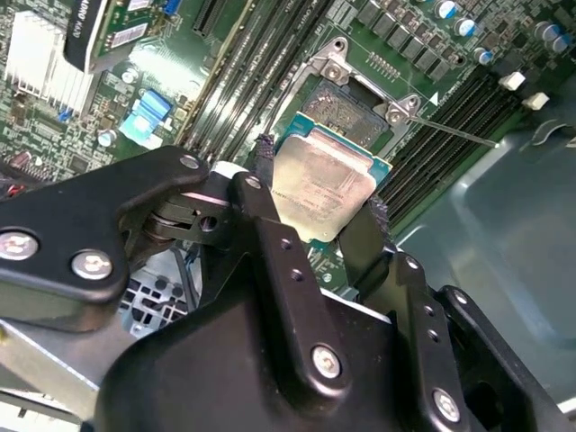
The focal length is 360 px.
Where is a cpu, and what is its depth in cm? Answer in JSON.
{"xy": [324, 180], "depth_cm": 14.4}
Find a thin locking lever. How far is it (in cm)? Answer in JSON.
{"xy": [474, 139], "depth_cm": 22.1}
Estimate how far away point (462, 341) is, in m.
0.102
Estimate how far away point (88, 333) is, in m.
0.061
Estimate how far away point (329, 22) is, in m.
0.190
